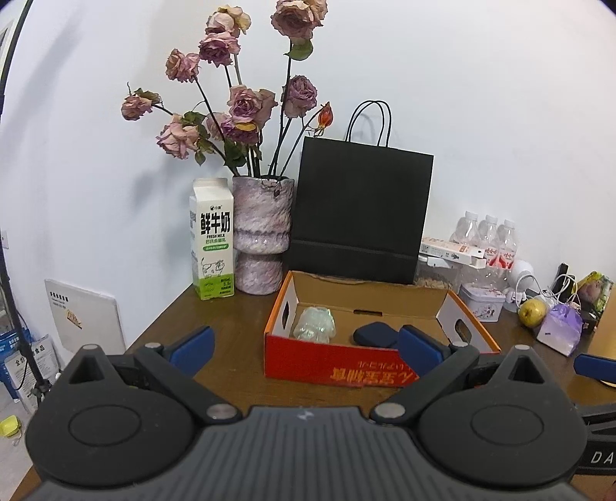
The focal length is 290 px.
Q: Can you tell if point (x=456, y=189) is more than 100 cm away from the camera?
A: No
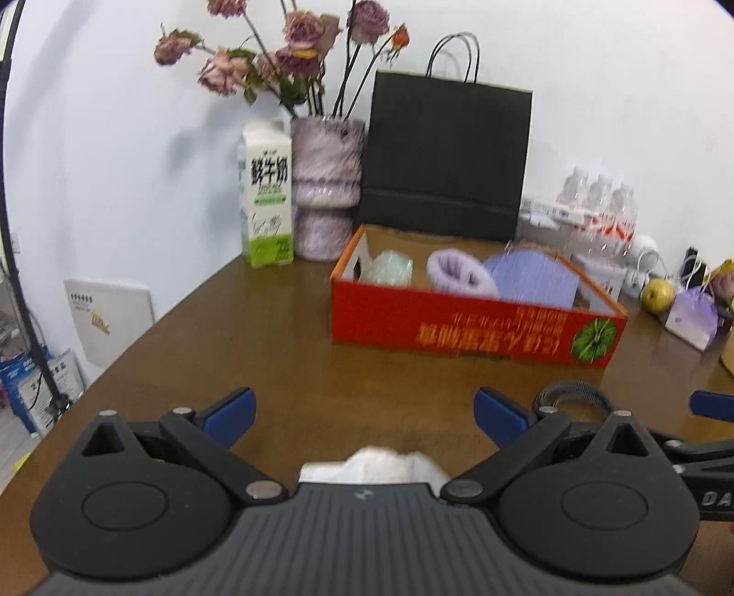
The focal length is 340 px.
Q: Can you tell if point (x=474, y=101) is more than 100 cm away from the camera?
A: No
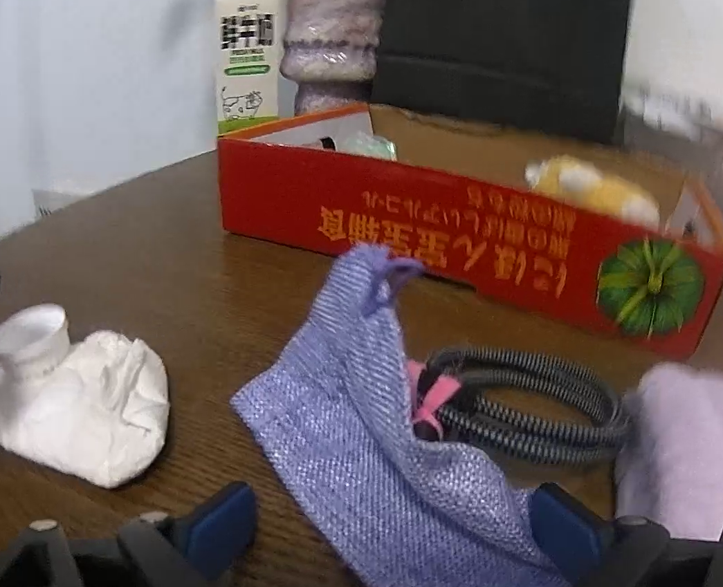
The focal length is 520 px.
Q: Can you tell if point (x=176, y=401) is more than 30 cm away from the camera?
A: No
